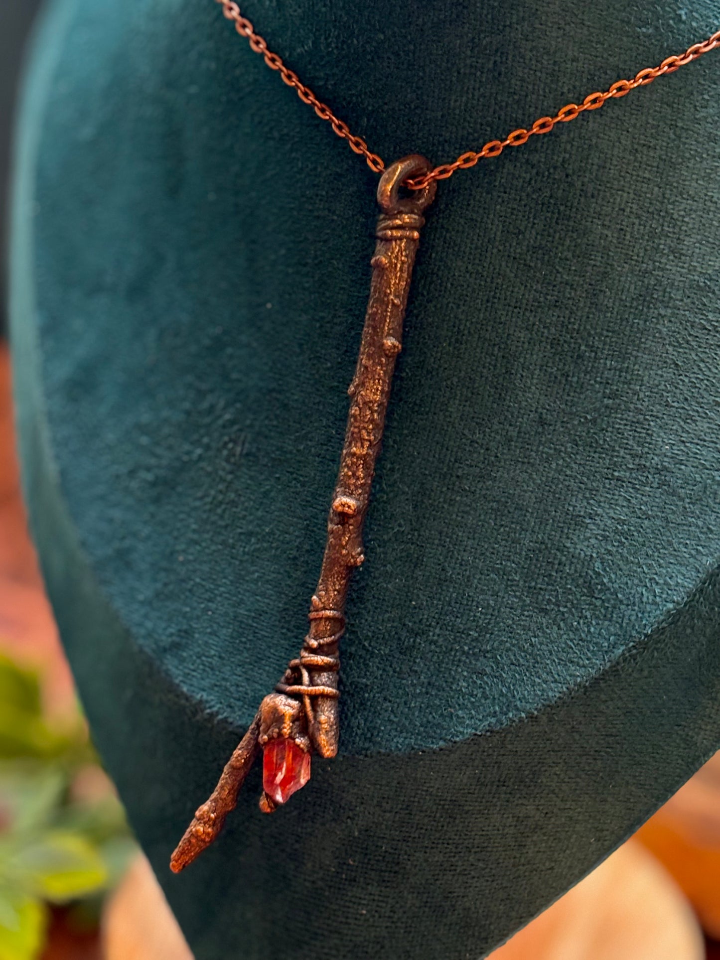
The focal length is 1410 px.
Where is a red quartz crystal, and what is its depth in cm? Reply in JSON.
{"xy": [284, 769], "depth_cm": 14.4}
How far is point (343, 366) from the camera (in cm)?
16.3
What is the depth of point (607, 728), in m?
0.149
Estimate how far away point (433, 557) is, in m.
0.155
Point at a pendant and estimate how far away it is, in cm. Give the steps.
Position in the image: (319, 654)
Endpoints: (180, 870), (424, 159)
Apparent span = √((424 - 180)² + (870 - 159)²) = 752 px
Real span ≈ 8.1 cm
Depth = focal length × real span / apparent span = 1410 × 8.1 / 752 = 15.2 cm
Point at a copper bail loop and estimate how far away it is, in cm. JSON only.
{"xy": [398, 180], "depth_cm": 15.3}
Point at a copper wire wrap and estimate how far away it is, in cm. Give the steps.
Position in the image: (314, 663)
Endpoints: (307, 721), (332, 610)
Apparent span = √((332 - 307)² + (721 - 610)²) = 114 px
Real span ≈ 1.2 cm
Depth = focal length × real span / apparent span = 1410 × 1.2 / 114 = 14.8 cm
